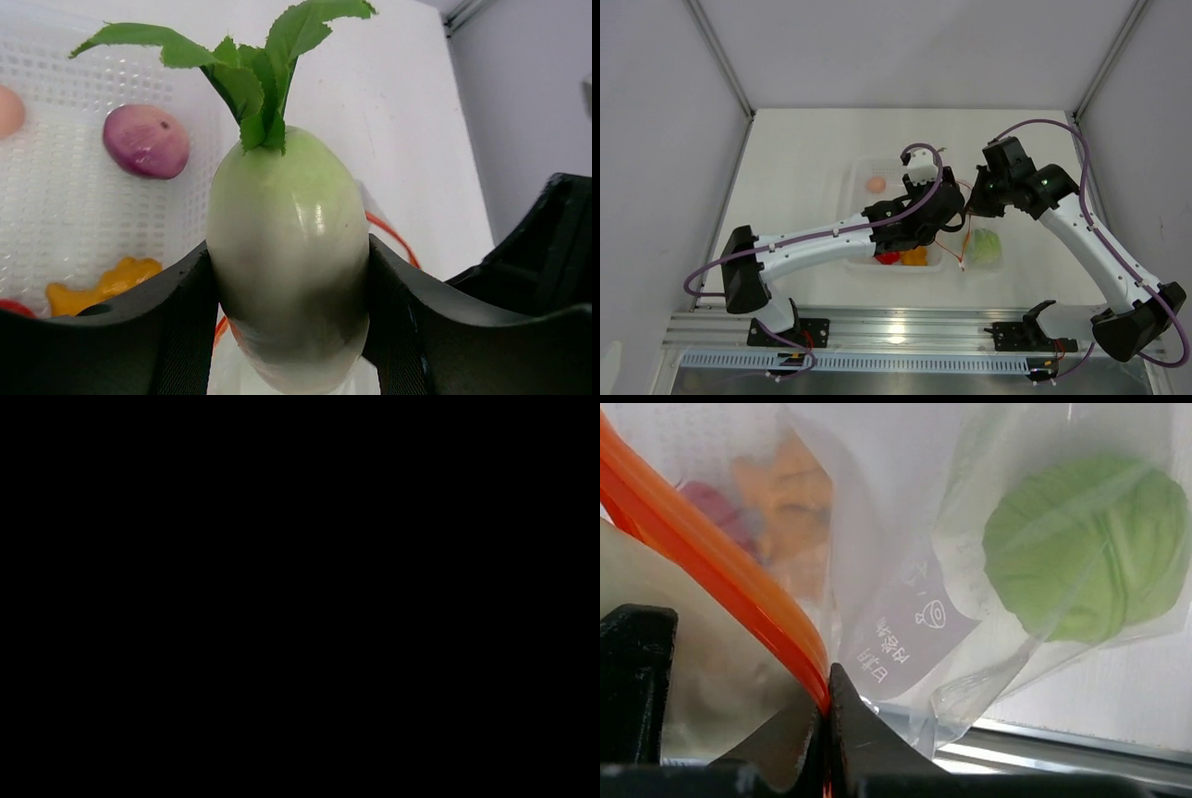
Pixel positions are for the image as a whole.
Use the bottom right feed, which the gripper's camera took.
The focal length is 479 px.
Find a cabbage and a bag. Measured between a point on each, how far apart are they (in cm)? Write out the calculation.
Cabbage: pixel (1087, 545), depth ≈ 29.3 cm
Bag: pixel (909, 458), depth ≈ 32.0 cm
Difference across the image ≈ 12.2 cm
Depth difference = 32.0 - 29.3 = 2.7 cm
Distance = √(difference across the image² + depth difference²) = √(12.2² + 2.7²) = 12.5 cm
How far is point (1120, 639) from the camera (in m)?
0.32
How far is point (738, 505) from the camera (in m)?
0.35
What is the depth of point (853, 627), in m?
0.35
